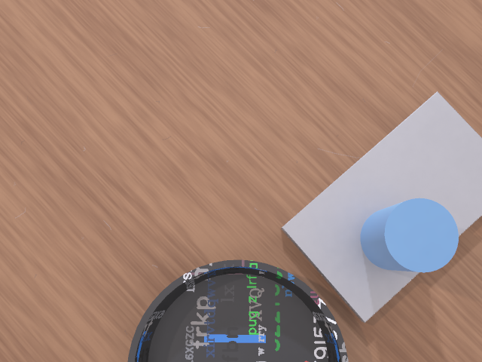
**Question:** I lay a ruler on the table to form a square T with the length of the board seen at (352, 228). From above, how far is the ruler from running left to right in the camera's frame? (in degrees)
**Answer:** 50

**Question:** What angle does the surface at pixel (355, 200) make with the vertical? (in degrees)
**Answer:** 90

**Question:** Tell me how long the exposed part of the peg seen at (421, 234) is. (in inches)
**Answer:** 2

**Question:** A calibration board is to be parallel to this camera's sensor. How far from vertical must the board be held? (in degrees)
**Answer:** 81

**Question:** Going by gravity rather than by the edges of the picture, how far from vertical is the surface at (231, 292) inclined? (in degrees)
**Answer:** 90

